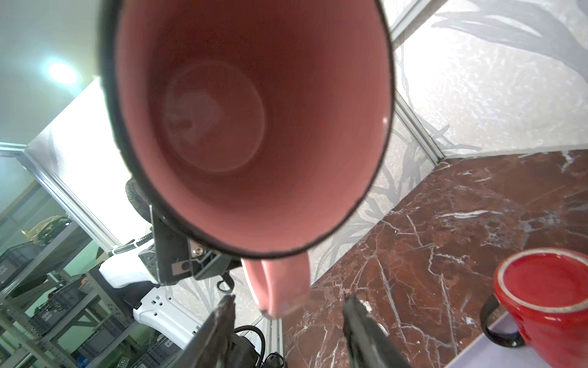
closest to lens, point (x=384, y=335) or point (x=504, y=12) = point (x=384, y=335)
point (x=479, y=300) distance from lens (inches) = 12.2
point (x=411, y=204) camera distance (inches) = 23.9
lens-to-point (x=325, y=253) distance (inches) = 29.2
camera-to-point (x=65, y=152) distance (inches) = 26.7
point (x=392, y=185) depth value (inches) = 29.4
